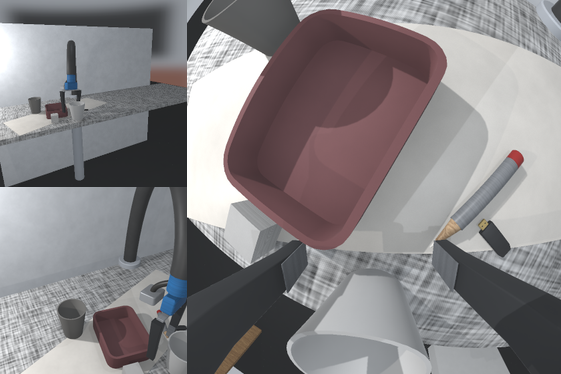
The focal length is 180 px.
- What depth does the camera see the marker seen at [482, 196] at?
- Approx. 0.125 m.
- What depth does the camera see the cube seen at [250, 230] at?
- Approx. 0.120 m.
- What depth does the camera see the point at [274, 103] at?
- Approx. 0.134 m.
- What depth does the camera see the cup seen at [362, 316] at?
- Approx. 0.080 m.
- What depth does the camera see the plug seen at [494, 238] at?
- Approx. 0.133 m.
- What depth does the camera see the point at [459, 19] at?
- Approx. 0.123 m.
